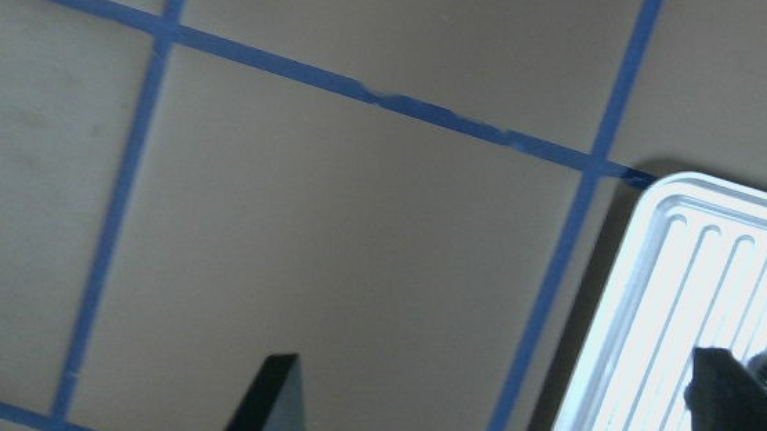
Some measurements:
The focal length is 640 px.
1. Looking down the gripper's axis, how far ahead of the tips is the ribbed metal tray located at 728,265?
Around 0.204 m.
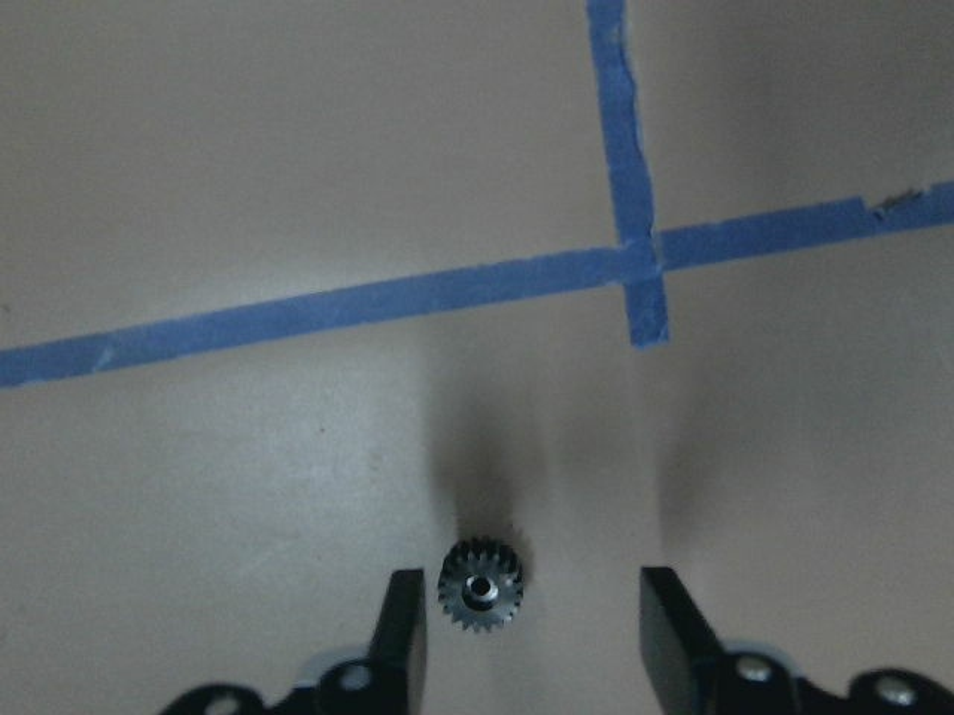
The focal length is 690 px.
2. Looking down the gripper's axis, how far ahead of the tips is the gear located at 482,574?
Around 0.016 m.
